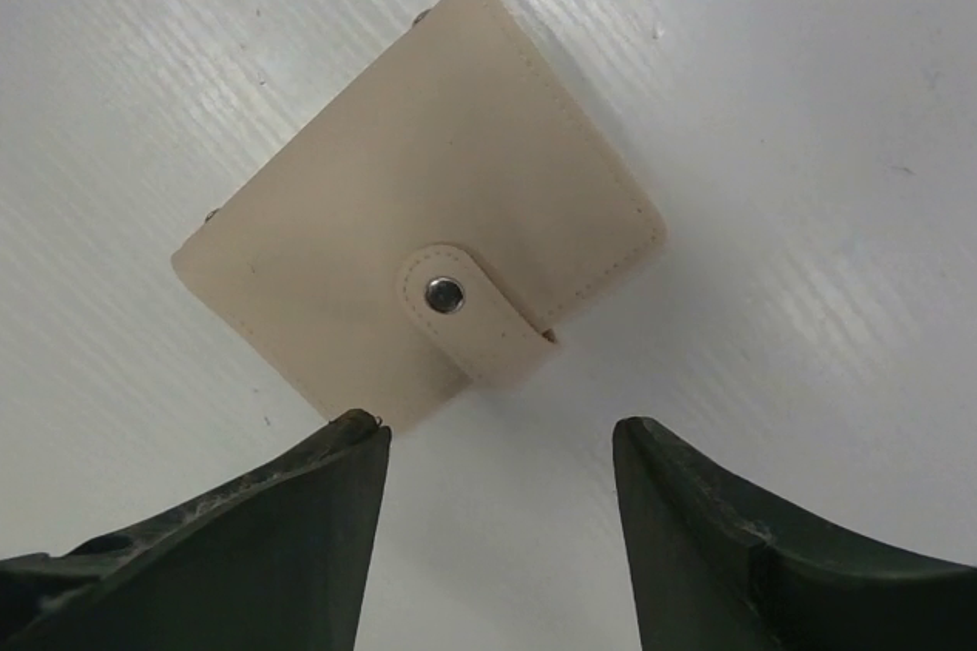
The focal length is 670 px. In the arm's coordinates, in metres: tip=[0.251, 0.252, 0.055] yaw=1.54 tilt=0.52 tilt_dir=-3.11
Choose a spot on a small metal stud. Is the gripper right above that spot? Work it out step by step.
Small metal stud: pixel (443, 296)
Going straight down, the gripper lands at: (503, 372)
Error right in the image ≈ -0.016 m
Error up in the image ≈ 0.022 m
Image right, in the arm's axes = (cos(yaw), sin(yaw)) = (cos(1.54), sin(1.54)) = (0.031, 1.000)
Image up, in the arm's axes = (-sin(yaw), cos(yaw)) = (-1.000, 0.031)
Move = error right × image right + error up × image up = -0.016 × (0.031, 1.000) + 0.022 × (-1.000, 0.031) = (-0.022, -0.015) m
New position = tip + move = (0.251, 0.252) + (-0.022, -0.015) = (0.229, 0.237) m
Length of the move = √((-0.022)² + (-0.015)²) = 0.027 m
Lined up (within 0.02 m)? 0.027 ≥ 0.02, so no
